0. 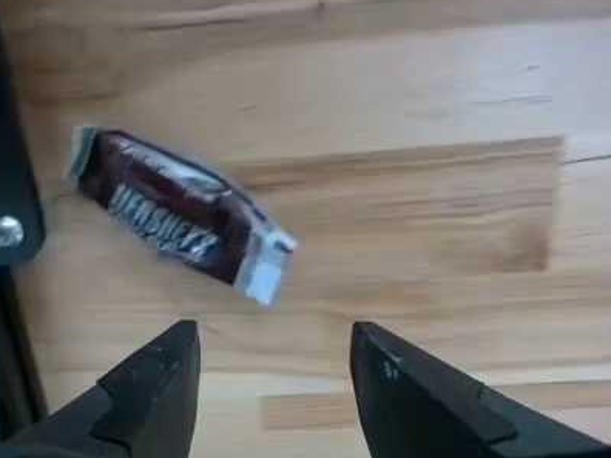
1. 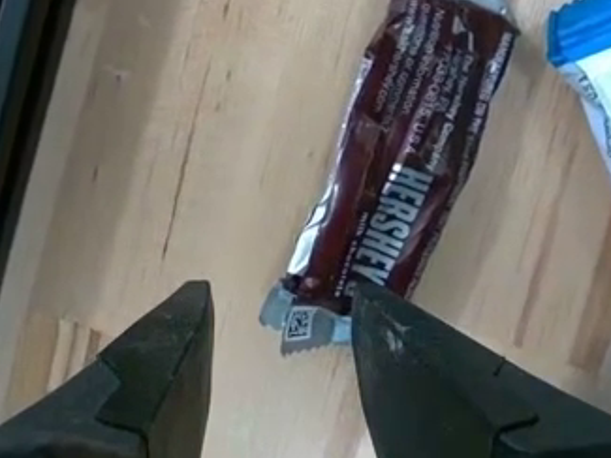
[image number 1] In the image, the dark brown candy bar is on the right.
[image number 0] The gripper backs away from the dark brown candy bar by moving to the right.
